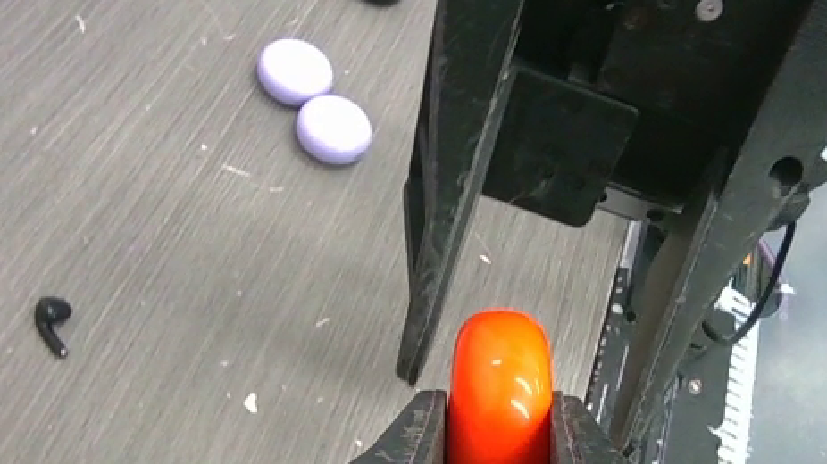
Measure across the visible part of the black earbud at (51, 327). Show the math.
True size ≈ 2.6 cm
Edge pixels: (49, 347), (55, 297)
Apparent size = √((55 - 49)² + (347 - 297)²) = 50 px
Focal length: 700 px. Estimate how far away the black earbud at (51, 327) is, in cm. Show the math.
Distance from the camera = focal length · true size / apparent size = 700 · 2.6 / 50 = 36.4 cm
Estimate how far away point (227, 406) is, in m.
0.378
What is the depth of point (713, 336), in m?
0.529
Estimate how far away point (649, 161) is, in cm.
20.5
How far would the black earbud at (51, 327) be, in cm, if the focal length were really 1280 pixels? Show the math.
Distance from the camera = focal length · true size / apparent size = 1280 · 2.6 / 50 = 66.6 cm
